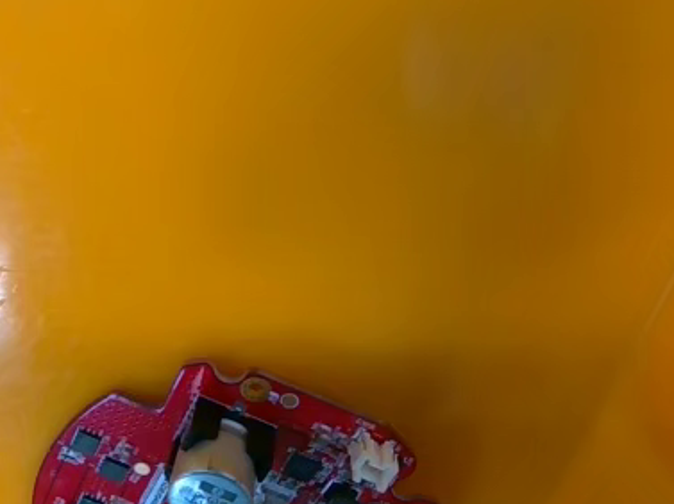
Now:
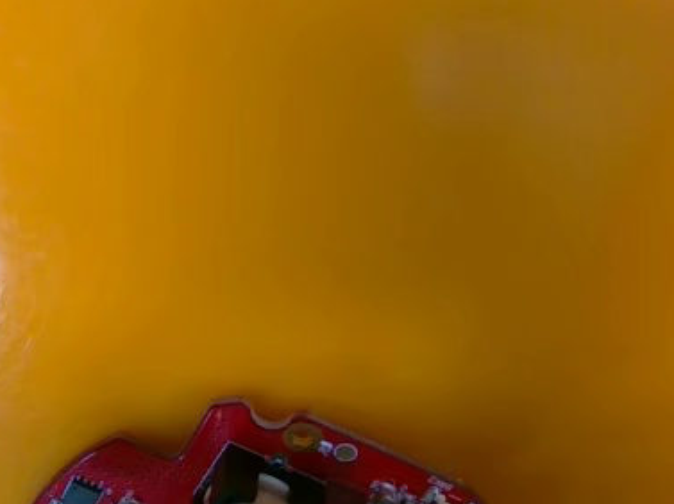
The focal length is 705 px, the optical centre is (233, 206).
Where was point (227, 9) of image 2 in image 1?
[176, 66]
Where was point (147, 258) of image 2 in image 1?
[128, 251]
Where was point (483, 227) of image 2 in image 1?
[383, 219]
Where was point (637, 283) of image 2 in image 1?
[510, 258]
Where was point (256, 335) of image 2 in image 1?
[216, 308]
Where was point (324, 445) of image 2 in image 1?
[272, 396]
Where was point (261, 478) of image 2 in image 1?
[223, 421]
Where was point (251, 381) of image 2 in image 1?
[214, 345]
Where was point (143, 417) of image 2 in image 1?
[132, 377]
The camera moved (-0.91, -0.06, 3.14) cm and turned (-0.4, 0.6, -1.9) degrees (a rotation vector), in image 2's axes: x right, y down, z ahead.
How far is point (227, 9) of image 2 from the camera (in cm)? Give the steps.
In image 1: (176, 66)
Lens distortion: small
Without the rotation = (176, 66) rotated by (0.4, -0.6, 1.9) degrees = (173, 59)
Parallax in x = 173 − 227 = -54 px
Pixels from centre = 173 − 233 = -60 px
Depth = (focal length × move right − pixels from centre × move ahead) ÷ parallax = (705 × (-0.91) − (-60) × 3.14) ÷ (-54) = (-641.55 − (-188.4)) ÷ (-54) = -453.15 ÷ (-54) = 8.4 cm
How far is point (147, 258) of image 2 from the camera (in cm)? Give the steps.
In image 1: (128, 251)
Lens distortion: small
Without the rotation = (128, 251) rotated by (0.4, -0.6, 1.9) degrees = (119, 242)
Parallax in x = 119 − 147 = -28 px
Pixels from centre = 119 − 233 = -114 px
Depth = (focal length × move right − pixels from centre × move ahead) ÷ parallax = (705 × (-0.91) − (-114) × 3.14) ÷ (-28) = (-641.55 − (-357.96)) ÷ (-28) = -283.59 ÷ (-28) = 10.1 cm
